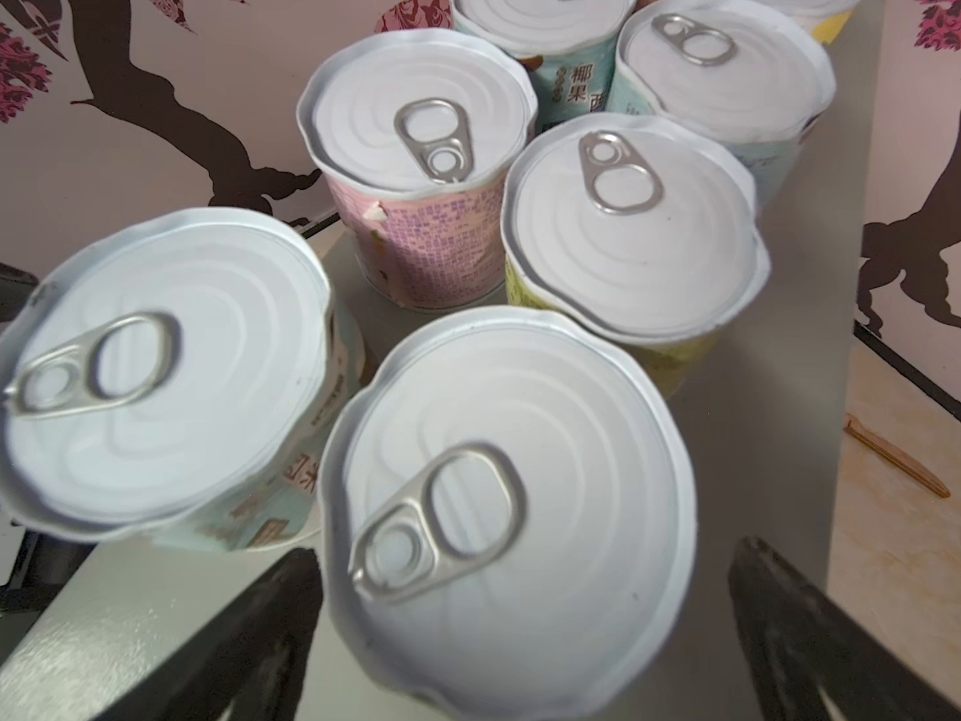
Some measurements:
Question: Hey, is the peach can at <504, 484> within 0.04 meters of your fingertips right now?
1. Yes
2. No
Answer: 1

